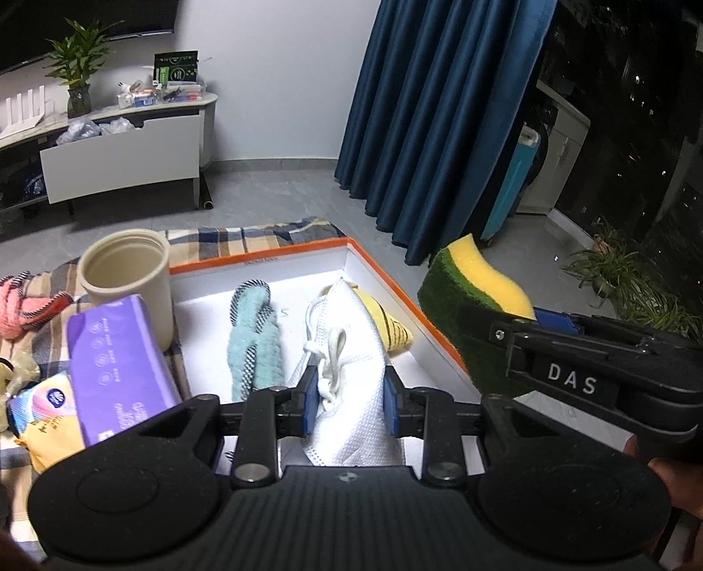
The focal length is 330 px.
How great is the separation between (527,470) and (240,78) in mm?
1667

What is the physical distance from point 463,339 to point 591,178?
8.701 feet

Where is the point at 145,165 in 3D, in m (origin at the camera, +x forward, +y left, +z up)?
(0.899, 0.704, 0.462)

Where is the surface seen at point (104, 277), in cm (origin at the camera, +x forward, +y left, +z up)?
(24.1, 22.9, 2.1)

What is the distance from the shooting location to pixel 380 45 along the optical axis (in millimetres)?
1135

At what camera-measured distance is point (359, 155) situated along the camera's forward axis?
1.434 m

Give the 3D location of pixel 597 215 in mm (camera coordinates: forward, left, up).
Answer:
(1924, -1909, 643)

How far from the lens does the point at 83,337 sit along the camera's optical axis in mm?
168

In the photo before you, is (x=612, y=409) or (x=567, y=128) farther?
(x=567, y=128)

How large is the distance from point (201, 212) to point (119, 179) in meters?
0.400

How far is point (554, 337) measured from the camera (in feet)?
0.351

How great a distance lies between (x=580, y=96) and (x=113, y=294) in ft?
9.728

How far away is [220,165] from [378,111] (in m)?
0.831

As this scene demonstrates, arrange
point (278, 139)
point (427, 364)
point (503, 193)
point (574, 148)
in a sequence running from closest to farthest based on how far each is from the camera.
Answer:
point (427, 364) → point (503, 193) → point (278, 139) → point (574, 148)

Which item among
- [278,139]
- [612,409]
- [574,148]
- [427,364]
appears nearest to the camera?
[612,409]

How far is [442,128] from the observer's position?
3.184 feet

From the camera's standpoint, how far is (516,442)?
0.063m

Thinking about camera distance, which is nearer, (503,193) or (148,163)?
(148,163)

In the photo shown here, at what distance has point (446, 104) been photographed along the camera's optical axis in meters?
0.919

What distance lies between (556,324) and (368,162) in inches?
55.76

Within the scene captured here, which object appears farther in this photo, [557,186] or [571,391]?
[557,186]

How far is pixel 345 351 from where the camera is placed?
0.143 m

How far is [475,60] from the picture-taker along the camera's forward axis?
0.753 metres
